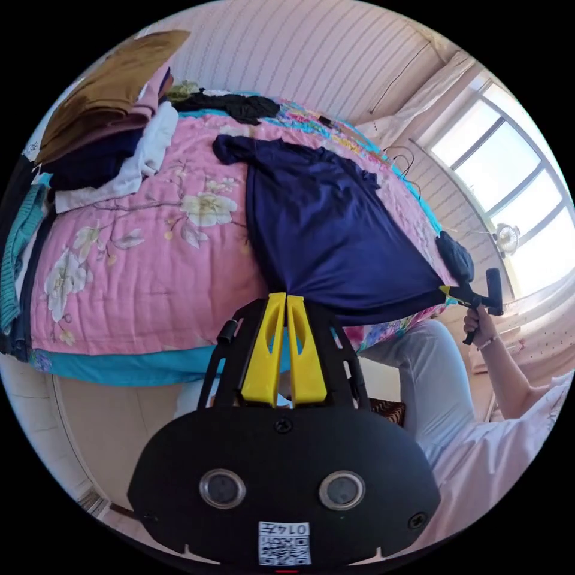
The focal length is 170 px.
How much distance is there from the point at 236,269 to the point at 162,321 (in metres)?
0.124

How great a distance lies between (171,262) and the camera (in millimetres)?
198

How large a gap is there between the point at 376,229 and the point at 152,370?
1.835 ft

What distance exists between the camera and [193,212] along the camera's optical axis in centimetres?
23.0

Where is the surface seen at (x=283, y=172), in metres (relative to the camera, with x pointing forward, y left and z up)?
(0.345, 0.013, 0.291)

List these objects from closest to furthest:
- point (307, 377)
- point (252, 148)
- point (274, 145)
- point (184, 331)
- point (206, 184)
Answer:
point (307, 377), point (184, 331), point (206, 184), point (252, 148), point (274, 145)

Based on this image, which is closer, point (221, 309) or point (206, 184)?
point (221, 309)

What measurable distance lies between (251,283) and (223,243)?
2.99 inches

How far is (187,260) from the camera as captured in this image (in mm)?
208

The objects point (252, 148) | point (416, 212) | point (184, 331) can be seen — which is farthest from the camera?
point (416, 212)

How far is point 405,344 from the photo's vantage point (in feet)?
1.408

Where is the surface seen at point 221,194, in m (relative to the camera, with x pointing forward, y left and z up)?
(0.260, 0.121, 0.178)

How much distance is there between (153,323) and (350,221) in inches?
16.80

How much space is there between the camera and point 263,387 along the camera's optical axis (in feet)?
0.207

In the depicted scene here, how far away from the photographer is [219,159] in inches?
11.89

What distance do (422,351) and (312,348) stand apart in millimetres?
468

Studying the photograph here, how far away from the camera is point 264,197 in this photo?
287mm

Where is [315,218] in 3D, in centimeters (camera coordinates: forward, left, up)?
(31.8, -5.4, 15.1)

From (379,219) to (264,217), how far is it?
1.154 ft

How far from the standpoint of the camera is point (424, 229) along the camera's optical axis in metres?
0.617

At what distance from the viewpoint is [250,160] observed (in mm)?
328

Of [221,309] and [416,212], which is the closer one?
[221,309]

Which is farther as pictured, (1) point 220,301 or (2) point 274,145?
(2) point 274,145
